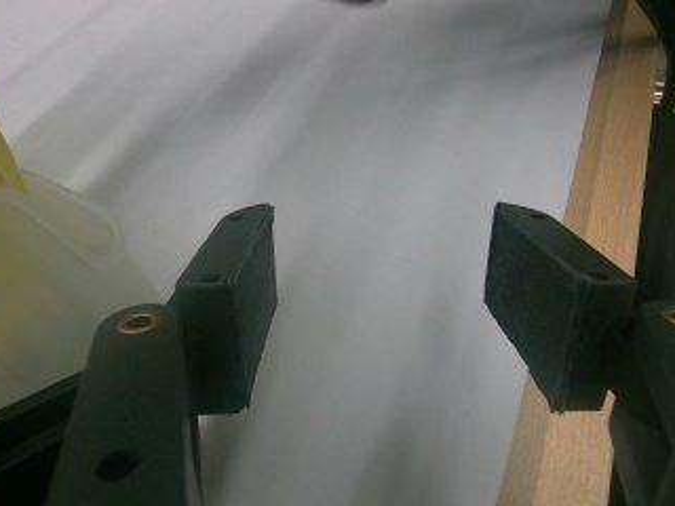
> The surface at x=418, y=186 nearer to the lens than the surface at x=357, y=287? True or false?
False.
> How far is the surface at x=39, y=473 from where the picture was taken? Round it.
Roughly 7 cm.
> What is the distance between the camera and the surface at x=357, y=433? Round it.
Roughly 14 cm.
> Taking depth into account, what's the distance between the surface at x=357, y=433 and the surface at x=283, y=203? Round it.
Roughly 10 cm.
